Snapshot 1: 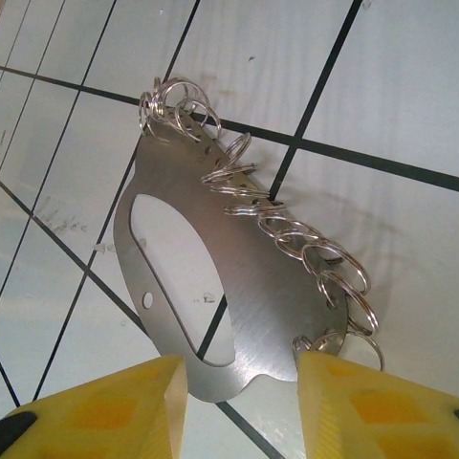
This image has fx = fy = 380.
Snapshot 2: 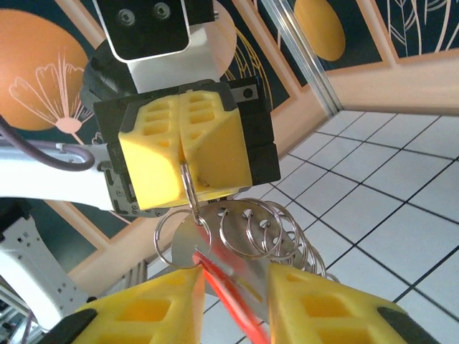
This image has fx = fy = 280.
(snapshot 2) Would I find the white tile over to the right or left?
right
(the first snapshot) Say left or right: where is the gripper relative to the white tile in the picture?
right
